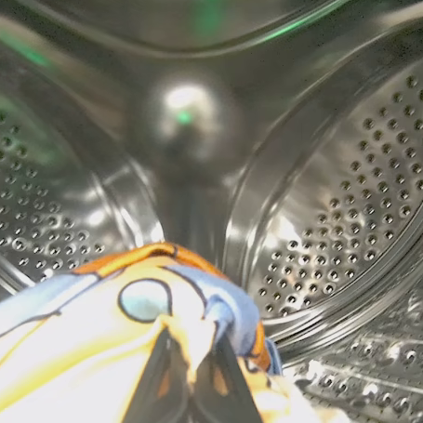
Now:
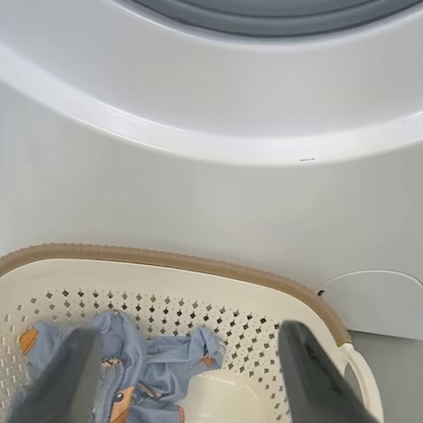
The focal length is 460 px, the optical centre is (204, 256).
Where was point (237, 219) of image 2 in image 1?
out of view
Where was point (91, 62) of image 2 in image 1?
out of view
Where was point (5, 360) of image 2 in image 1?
out of view
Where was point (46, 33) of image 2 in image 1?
out of view
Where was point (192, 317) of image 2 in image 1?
out of view
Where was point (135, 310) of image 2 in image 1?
out of view
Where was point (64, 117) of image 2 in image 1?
out of view
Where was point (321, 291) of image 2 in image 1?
out of view
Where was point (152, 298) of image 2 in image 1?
out of view
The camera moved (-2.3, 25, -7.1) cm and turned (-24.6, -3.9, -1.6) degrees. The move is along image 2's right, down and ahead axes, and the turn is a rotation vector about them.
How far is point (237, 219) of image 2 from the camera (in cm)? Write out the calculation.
Same point in image 1: out of view, so can't triangulate
Depth ≈ 34.3 cm
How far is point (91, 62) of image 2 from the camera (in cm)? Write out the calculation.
Same point in image 1: out of view, so can't triangulate
Depth ≈ 26.2 cm
